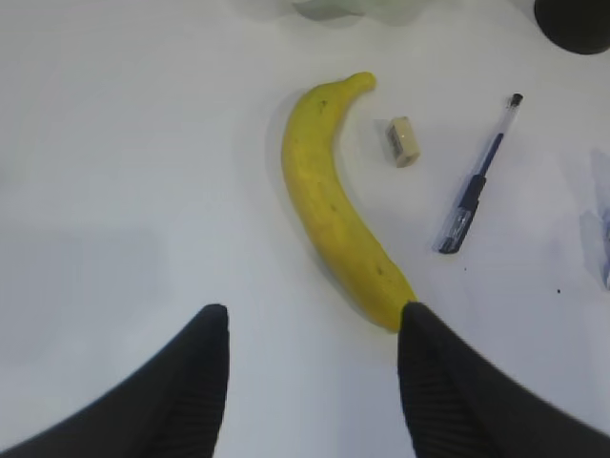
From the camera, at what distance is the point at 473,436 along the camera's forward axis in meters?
0.072

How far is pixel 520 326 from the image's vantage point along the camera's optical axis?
0.333 m

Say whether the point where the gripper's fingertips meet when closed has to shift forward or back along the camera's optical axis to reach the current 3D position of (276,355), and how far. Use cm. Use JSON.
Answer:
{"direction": "forward", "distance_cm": 19.3}

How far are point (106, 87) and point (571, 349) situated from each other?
38.9 centimetres

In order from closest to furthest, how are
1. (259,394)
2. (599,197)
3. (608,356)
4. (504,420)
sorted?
(504,420)
(259,394)
(608,356)
(599,197)

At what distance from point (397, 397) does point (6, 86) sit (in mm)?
360

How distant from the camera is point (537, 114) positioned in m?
0.384

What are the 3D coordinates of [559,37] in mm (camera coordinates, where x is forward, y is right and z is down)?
(399, 215, -148)

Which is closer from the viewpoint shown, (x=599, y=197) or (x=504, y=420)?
(x=504, y=420)

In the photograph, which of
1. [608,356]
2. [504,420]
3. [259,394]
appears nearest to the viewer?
[504,420]

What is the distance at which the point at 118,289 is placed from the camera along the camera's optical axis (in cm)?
31.8

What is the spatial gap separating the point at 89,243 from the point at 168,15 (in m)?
0.194

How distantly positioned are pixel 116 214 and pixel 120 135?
0.061 m

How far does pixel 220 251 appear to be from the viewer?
0.331 meters

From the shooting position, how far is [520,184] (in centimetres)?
36.5

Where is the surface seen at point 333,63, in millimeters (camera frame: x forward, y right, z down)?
(383, 23, -122)

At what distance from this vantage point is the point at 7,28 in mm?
368

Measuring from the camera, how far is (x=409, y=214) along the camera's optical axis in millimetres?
350

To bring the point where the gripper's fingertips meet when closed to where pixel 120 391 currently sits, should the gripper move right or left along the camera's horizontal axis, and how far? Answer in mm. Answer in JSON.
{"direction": "left", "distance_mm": 33}

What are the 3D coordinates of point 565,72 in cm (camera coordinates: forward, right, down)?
(39.9, 21.9, -11.8)

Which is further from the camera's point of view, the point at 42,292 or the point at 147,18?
the point at 147,18

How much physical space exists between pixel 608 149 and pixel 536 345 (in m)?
0.173

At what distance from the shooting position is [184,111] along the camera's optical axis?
14.15 inches

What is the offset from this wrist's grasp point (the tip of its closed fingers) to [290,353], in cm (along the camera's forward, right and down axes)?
(19.4, -1.2, 6.2)

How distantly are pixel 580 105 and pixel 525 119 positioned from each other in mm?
52

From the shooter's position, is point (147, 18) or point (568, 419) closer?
point (568, 419)

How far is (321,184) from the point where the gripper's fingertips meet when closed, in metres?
0.195
